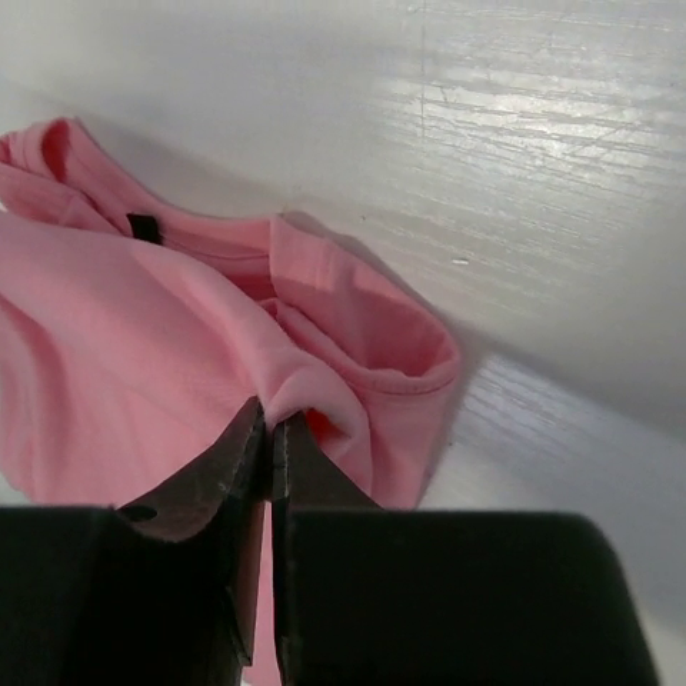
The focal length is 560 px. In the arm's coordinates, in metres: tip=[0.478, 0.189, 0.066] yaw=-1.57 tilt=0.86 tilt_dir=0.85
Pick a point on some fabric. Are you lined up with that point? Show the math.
Fabric: pixel (129, 343)
Where the gripper would land if it went straight down: (333, 380)
Error right in the image ≈ -0.066 m
Error up in the image ≈ 0.003 m
Image right, in the arm's axes = (cos(yaw), sin(yaw)) = (cos(-1.57), sin(-1.57)) = (0.001, -1.000)
Image up, in the arm's axes = (-sin(yaw), cos(yaw)) = (1.000, 0.001)
Move = error right × image right + error up × image up = -0.066 × (0.001, -1.000) + 0.003 × (1.000, 0.001) = (0.003, 0.066) m
Target = tip + move = (0.478, 0.189) + (0.003, 0.066) = (0.481, 0.255) m
Distance to move = √(0.003² + 0.066²) = 0.066 m
Lined up (within 0.02 m)? 0.066 ≥ 0.02, so no
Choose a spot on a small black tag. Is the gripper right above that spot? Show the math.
Small black tag: pixel (145, 225)
Where the gripper would land if it went straight down: (333, 380)
Error right in the image ≈ -0.101 m
Error up in the image ≈ 0.035 m
Image right, in the arm's axes = (cos(yaw), sin(yaw)) = (cos(-1.57), sin(-1.57)) = (0.001, -1.000)
Image up, in the arm's axes = (-sin(yaw), cos(yaw)) = (1.000, 0.001)
Move = error right × image right + error up × image up = -0.101 × (0.001, -1.000) + 0.035 × (1.000, 0.001) = (0.035, 0.101) m
Target = tip + move = (0.478, 0.189) + (0.035, 0.101) = (0.513, 0.290) m
Distance to move = √(0.035² + 0.101²) = 0.107 m
Lined up (within 0.02 m)? 0.107 ≥ 0.02, so no
